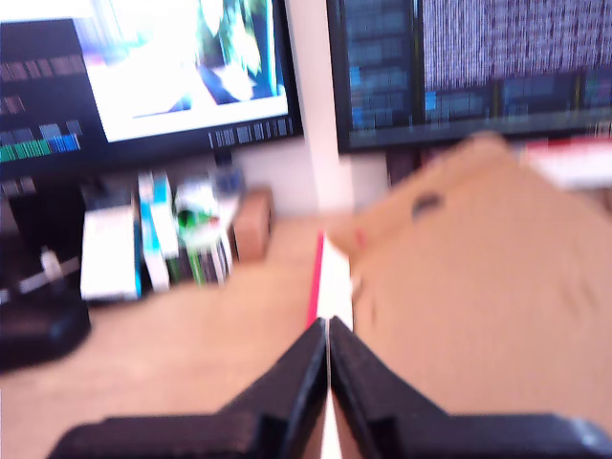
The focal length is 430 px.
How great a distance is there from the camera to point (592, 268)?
0.245 meters

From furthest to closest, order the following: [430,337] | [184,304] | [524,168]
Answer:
[184,304]
[524,168]
[430,337]

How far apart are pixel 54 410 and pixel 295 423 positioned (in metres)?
0.344

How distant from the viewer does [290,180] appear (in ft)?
2.137

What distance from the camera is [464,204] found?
15.89 inches

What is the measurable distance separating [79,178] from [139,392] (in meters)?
0.304

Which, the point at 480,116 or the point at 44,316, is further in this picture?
the point at 480,116

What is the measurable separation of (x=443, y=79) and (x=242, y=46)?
23.3cm

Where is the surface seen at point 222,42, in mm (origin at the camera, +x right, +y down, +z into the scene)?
(-109, -227, 503)

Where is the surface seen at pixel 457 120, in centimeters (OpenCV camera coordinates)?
(15.6, -13.2, 48.1)

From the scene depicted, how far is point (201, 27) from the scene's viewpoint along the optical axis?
49.2 centimetres

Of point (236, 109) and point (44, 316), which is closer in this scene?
point (44, 316)

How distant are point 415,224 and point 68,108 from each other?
16.09 inches

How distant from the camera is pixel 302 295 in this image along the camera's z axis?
446mm

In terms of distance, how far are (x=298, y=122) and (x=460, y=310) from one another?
1.177 ft

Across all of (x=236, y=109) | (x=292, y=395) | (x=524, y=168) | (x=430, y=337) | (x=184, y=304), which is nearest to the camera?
(x=292, y=395)

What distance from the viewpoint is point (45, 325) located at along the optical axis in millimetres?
390

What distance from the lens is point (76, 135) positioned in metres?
0.506

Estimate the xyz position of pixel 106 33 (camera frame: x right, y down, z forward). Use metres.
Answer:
(-0.230, -0.224, 0.476)

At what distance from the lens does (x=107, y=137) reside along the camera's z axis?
0.514 meters

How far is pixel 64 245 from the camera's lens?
0.604 m

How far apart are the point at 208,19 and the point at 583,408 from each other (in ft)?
1.645

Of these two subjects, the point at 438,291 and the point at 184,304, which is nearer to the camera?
the point at 438,291
